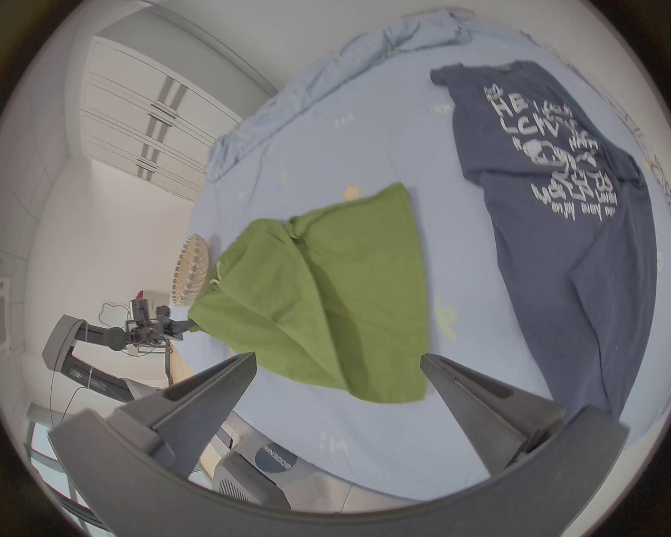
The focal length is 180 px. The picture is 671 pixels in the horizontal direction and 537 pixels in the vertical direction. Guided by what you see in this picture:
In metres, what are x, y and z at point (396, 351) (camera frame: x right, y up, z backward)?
(0.069, -0.093, -0.186)

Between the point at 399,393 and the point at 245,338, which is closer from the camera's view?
the point at 399,393

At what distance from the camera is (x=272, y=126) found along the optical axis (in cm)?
57.2

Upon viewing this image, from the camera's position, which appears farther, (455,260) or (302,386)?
(302,386)

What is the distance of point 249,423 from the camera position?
290 millimetres

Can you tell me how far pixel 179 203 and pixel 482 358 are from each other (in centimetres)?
301.5

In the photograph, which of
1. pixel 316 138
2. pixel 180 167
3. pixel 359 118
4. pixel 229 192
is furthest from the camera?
pixel 180 167

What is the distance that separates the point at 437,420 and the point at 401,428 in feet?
0.144

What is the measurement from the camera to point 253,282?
0.990 ft

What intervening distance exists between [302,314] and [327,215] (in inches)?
5.86

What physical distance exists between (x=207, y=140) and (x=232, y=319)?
5.212 ft

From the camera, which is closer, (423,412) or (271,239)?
(423,412)

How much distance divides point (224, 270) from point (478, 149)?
512 millimetres

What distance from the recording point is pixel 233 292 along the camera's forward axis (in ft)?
1.022

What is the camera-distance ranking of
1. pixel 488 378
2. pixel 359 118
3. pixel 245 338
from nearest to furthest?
pixel 488 378
pixel 245 338
pixel 359 118

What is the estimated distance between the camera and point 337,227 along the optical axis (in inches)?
10.19

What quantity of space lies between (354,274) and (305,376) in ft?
0.515

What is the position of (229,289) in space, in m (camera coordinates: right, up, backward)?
(-0.204, -0.039, -0.319)

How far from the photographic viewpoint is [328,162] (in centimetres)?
34.2

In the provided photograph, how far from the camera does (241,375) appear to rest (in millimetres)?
73

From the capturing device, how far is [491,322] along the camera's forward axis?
0.145 m

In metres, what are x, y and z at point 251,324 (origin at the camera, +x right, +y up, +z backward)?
(-0.145, -0.097, -0.293)

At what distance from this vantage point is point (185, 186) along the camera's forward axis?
1578 mm
